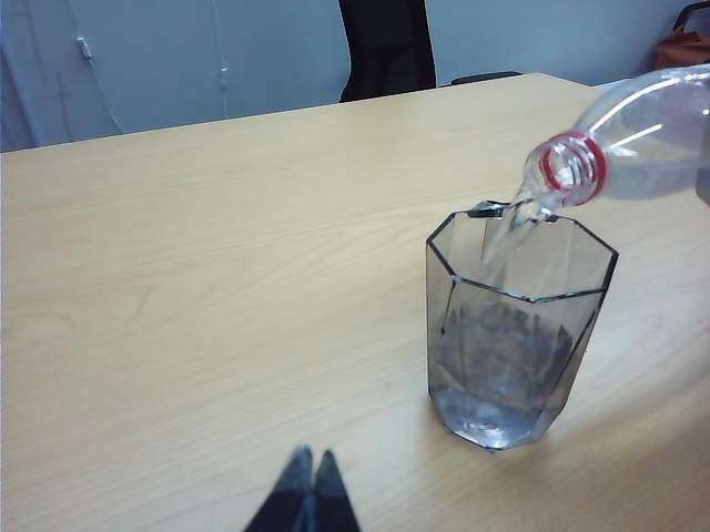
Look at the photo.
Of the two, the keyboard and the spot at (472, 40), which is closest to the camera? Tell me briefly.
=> No keyboard in view, so I can't say.
At what distance from the camera does the smoky-grey mug appear? Tell me briefly.
=> Somewhere near 21 cm.
The spot at (500, 58) — depth? Tell me briefly.
=> Roughly 213 cm.
Checking: how far is the dark chair from my camera right now? Tell me briefly.
=> Depth: 148 cm.
Depth reading at the spot at (445, 511)? Tell me briefly.
=> Depth: 23 cm.
